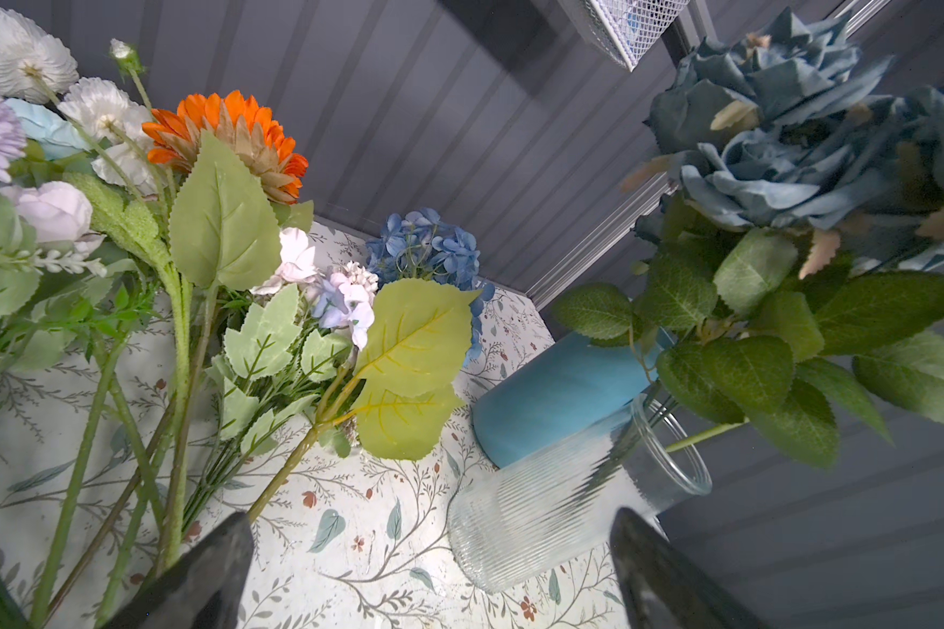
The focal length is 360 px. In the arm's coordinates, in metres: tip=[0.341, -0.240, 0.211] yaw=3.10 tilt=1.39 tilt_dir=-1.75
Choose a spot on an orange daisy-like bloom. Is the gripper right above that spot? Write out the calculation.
Orange daisy-like bloom: pixel (229, 135)
Where the gripper would land: below the image
Offset right in the image ≈ -0.132 m
Offset up in the image ≈ 0.244 m
Image right, in the arm's axes = (cos(yaw), sin(yaw)) = (cos(3.10), sin(3.10)) = (-0.999, 0.042)
Image up, in the arm's axes = (-sin(yaw), cos(yaw)) = (-0.042, -0.999)
Move = offset right × image right + offset up × image up = -0.132 × (-0.999, 0.042) + 0.244 × (-0.042, -0.999) = (0.122, -0.249) m
New position = tip + move = (0.341, -0.240) + (0.122, -0.249) = (0.463, -0.489) m
Length of the move = √(0.122² + (-0.249)²) = 0.277 m
Lined up (within 0.02 m)? 0.277 ≥ 0.02, so no
